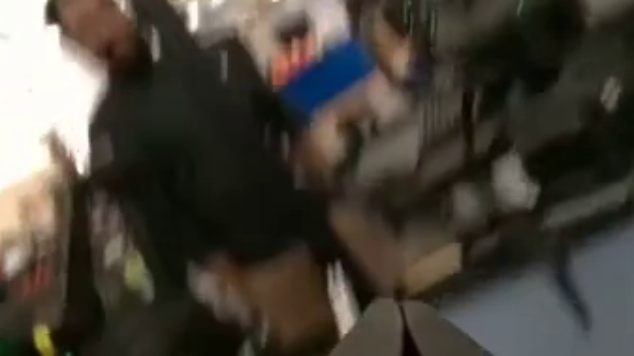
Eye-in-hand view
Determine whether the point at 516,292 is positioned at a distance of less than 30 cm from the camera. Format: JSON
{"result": false}
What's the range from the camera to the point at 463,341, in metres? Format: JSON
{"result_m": 0.082}
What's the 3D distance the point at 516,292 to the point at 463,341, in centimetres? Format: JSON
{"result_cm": 58.8}
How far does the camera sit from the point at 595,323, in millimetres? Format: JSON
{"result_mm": 514}
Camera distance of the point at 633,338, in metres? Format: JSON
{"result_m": 0.468}
